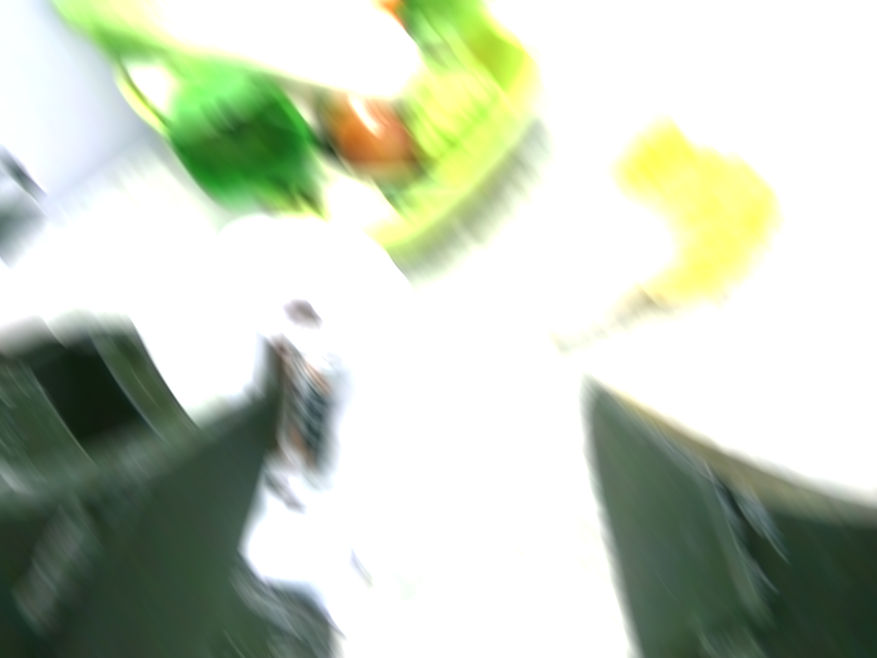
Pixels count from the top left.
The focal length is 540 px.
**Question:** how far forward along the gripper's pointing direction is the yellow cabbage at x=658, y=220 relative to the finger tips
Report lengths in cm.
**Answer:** 23.6

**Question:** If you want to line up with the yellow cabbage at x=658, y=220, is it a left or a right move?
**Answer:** right

